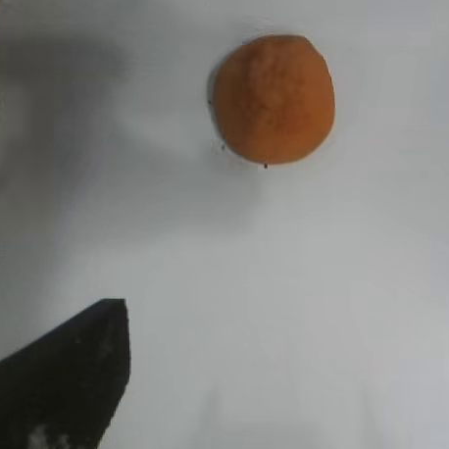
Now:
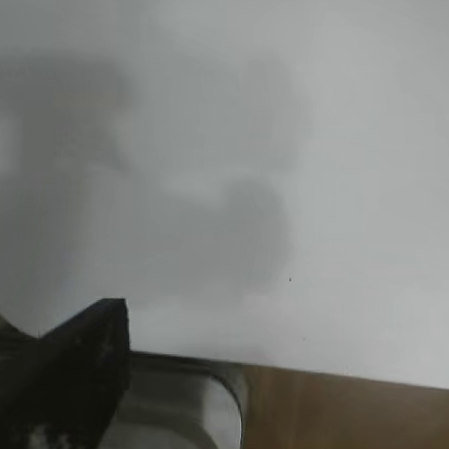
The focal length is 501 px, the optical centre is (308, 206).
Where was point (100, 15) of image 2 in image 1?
[145, 264]
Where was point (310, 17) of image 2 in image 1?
[316, 257]
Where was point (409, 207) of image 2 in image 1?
[406, 418]
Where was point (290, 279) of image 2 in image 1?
out of view
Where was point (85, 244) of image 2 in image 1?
out of view
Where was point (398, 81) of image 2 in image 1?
[392, 309]
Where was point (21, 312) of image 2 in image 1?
out of view
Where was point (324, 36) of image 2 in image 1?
[328, 273]
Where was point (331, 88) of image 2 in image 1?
[337, 317]
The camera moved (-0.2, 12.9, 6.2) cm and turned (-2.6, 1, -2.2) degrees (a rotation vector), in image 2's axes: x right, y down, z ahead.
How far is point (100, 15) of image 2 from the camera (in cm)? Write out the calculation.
Same point in image 1: (145, 264)
Lens distortion: small
Corrected for the turn = (145, 264) rotated by (2.6, -1, 2.2) degrees = (134, 235)
Parallax in y = 235 - 15 = 220 px
Pixels from centre = 235 - 206 = 29 px
Depth = (focal length * move down - pixels from centre * move ahead) / parallax = (501 * 12.9 - 29 * 6.2) / 220 = (6462.9 - 179.8) / 220 = 6283.1 / 220 = 28.6 cm
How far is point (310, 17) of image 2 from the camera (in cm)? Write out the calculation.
Same point in image 1: (316, 257)
Lens distortion: small
Corrected for the turn = (316, 257) rotated by (2.6, -1, 2.2) degrees = (306, 234)
Parallax in y = 234 - 17 = 217 px
Pixels from centre = 234 - 206 = 28 px
Depth = (focal length * move down - pixels from centre * move ahead) / parallax = (501 * 12.9 - 28 * 6.2) / 217 = (6462.9 - 173.6) / 217 = 6289.3 / 217 = 29.0 cm
